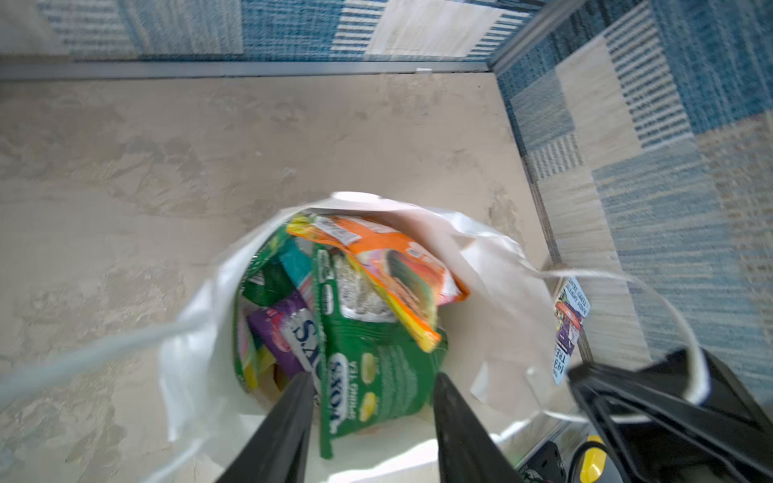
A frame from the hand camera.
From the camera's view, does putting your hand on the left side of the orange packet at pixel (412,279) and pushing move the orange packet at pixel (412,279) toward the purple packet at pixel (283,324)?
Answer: No.
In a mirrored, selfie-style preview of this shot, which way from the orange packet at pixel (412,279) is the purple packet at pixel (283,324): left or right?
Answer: Right.
